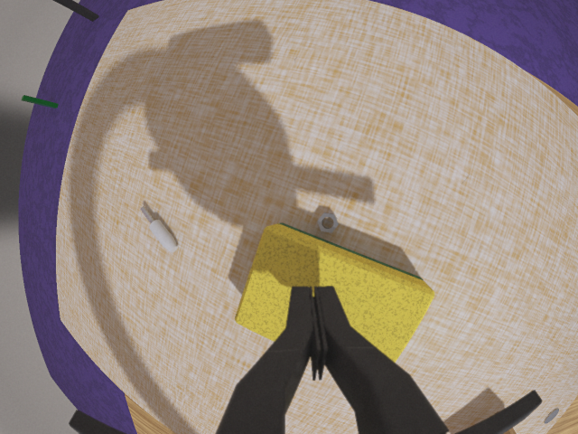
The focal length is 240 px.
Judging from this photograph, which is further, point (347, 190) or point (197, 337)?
point (197, 337)

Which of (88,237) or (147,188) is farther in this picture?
(88,237)

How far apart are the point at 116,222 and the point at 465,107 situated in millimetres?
269

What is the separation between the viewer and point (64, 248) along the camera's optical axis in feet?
0.662

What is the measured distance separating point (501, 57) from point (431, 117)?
0.087 metres

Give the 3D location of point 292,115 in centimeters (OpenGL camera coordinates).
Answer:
(0.2, 5.8, -12.8)

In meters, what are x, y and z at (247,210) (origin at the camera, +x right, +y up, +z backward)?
(-0.024, 0.004, -0.138)

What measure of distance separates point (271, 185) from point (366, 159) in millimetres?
54

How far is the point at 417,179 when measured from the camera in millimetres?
114

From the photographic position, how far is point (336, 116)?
0.402 feet

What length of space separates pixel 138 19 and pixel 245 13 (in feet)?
0.489

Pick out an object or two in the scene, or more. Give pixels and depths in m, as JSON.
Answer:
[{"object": "plug", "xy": [160, 231], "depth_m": 0.144}, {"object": "sponge", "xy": [355, 281], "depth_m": 0.101}, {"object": "nut", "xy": [323, 227], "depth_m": 0.122}]

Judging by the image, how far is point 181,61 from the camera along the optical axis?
146 mm

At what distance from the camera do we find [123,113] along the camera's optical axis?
16.3cm

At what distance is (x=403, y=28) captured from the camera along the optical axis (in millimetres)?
108

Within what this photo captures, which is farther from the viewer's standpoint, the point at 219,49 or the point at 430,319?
the point at 219,49

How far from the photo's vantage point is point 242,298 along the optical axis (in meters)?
0.115

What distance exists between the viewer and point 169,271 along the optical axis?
15.5 centimetres
